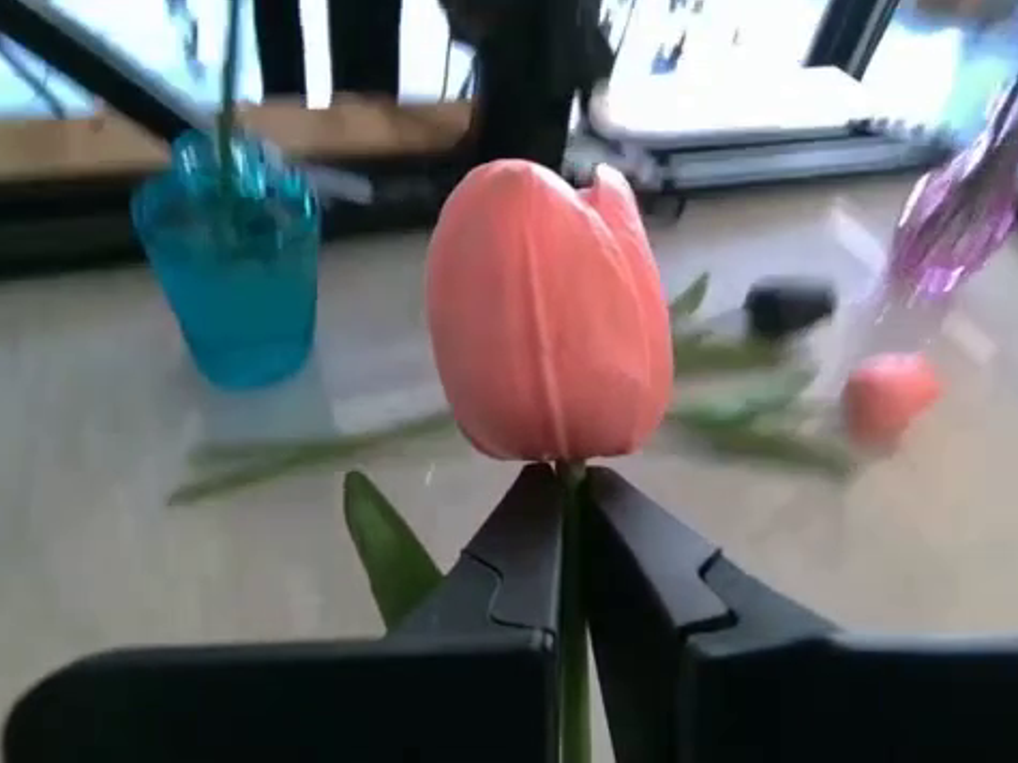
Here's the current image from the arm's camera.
If the camera image is displayed rotated a half-turn, which side, left or right, would the leaf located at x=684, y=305 be on relative to the blue vase?
=> left
If I drag the blue vase straight toward the leaf, which way does it move in the image, right or left?
=> right
If someone said the leaf is nearer the camera than the blue vase, would they be wrong or right?
=> wrong
If a cord tied at the lens exactly reached the blue vase, would it be too short for the leaf?
=> yes
